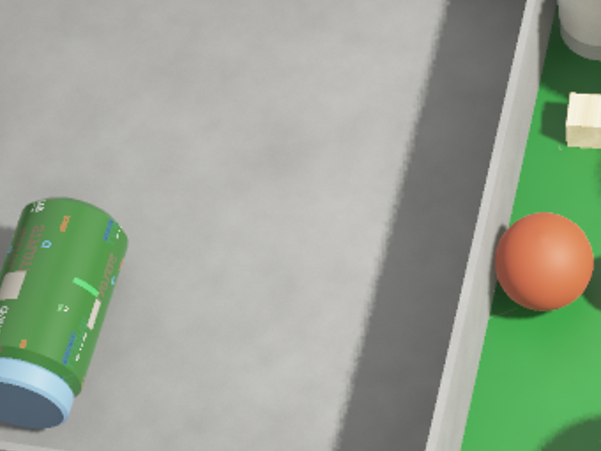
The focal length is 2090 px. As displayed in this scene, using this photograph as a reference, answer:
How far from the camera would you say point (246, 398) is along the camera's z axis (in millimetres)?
1197

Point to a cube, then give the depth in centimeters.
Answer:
[587,121], 123.9 centimeters

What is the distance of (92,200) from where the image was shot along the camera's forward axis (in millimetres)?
1285

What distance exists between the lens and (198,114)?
130.8 cm

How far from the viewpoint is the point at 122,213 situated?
4.189ft

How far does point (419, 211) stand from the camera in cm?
124.7

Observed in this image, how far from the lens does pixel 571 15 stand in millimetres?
1265

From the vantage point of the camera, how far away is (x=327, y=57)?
131.7 centimetres

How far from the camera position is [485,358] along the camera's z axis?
3.908ft
